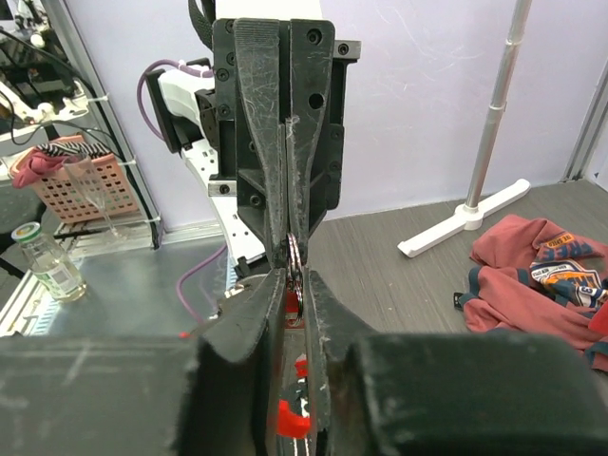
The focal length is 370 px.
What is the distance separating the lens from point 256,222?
0.20 m

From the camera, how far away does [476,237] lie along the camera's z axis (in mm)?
746

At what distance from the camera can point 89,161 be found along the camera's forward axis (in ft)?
2.67

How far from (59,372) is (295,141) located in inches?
5.71

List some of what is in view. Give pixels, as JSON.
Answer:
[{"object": "keyring", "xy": [295, 271]}]

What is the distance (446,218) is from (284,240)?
736 millimetres

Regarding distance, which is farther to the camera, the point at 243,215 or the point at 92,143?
the point at 92,143

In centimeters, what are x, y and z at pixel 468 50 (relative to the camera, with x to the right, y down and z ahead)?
(32.7, -34.9, 71.1)

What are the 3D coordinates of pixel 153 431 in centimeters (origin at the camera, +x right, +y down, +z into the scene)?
(-1.2, 1.6, 3.0)

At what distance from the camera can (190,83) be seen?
16.72 inches

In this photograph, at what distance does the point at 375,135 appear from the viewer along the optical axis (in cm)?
80.1

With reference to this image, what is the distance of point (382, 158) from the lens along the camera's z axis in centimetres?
83.7

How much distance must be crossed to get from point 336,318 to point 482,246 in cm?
65.7

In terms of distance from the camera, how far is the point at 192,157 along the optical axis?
54.2 centimetres

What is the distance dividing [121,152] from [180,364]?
0.80m

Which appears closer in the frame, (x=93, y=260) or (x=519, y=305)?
(x=519, y=305)

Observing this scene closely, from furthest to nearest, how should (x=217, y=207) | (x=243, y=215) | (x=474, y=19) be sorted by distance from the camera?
(x=474, y=19), (x=217, y=207), (x=243, y=215)

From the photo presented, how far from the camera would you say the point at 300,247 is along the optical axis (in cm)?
14.8
